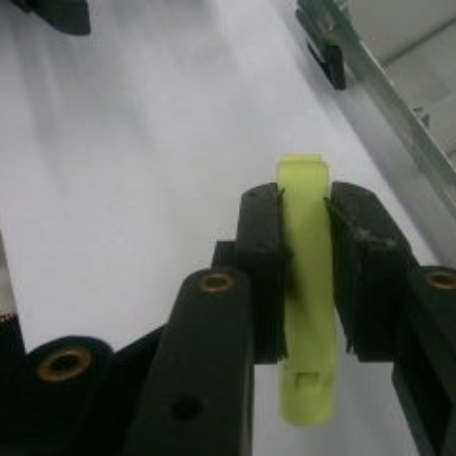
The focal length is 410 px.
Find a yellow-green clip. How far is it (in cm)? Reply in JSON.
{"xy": [306, 284], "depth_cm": 9.5}
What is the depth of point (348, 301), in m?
0.084
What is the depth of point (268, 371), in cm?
15.6
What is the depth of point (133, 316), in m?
0.182
